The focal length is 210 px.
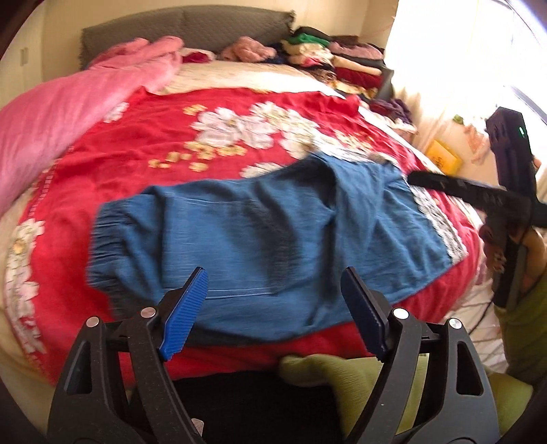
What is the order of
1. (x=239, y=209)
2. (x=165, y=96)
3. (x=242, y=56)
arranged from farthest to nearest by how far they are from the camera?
(x=242, y=56), (x=165, y=96), (x=239, y=209)

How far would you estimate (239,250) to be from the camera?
0.19 metres

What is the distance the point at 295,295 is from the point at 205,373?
10.8 cm

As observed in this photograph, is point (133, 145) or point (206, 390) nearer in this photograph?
point (206, 390)

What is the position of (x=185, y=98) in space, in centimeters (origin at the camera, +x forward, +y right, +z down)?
(47.0, -23.7, -32.4)

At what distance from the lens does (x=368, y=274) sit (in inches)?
8.40

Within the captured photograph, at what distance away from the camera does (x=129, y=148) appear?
28.2 cm

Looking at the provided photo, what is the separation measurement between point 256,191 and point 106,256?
17.2cm

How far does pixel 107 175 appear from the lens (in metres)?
0.25

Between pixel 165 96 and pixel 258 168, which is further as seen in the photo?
pixel 165 96

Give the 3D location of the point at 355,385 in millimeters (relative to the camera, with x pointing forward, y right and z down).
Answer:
(105, 58, 118)

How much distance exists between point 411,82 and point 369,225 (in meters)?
2.01

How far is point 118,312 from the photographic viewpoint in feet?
0.42

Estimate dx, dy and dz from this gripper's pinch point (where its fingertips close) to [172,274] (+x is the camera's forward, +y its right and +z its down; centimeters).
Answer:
(1.2, -7.6, 0.8)

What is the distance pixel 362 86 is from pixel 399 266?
191.6cm

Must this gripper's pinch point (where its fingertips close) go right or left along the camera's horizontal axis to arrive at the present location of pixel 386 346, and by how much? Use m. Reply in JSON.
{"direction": "right", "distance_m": 0.040}

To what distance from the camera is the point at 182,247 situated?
0.16 m

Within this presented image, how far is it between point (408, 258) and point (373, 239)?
0.191 feet

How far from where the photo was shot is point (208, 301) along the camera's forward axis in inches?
5.64

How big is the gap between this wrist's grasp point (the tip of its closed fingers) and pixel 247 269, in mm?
59

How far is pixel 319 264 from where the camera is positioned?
20.9cm

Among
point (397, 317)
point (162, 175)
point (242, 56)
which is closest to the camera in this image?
point (397, 317)

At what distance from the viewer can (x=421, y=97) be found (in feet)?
4.21

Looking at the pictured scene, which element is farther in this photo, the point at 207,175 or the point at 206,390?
the point at 207,175

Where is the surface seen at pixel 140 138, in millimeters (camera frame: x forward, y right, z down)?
(301, -236, -141)

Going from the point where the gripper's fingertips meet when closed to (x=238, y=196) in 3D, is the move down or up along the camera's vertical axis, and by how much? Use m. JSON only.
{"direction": "up", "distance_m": 0.058}

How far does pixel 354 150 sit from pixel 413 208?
0.619ft
